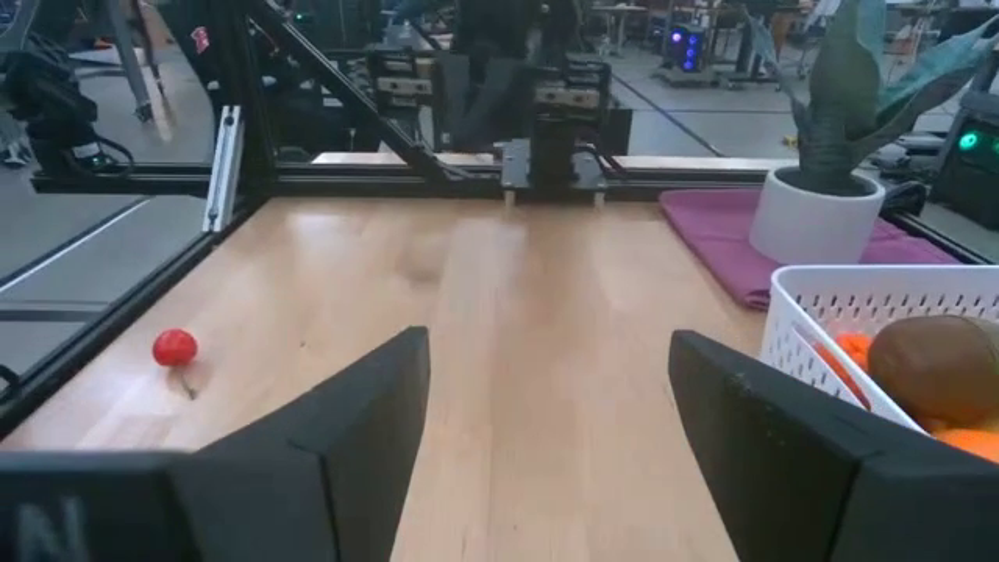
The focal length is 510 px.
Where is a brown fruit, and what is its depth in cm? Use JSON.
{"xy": [931, 359], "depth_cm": 23.5}
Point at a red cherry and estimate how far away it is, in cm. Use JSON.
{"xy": [175, 345], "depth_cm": 33.5}
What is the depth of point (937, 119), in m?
3.282
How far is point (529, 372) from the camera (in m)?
0.346
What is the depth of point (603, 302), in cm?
42.3
